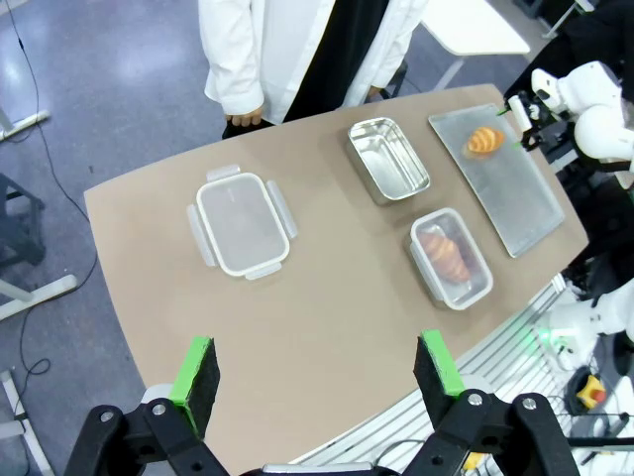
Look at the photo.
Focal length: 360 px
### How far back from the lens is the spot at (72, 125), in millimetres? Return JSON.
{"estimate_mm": 1506}

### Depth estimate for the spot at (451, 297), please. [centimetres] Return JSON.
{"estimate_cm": 69.4}

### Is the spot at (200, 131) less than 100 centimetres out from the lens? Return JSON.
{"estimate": false}

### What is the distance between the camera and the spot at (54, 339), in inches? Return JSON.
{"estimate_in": 47.0}

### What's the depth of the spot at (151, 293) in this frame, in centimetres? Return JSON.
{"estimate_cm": 56.2}

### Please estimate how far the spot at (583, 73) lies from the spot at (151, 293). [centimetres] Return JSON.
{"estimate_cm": 93.9}

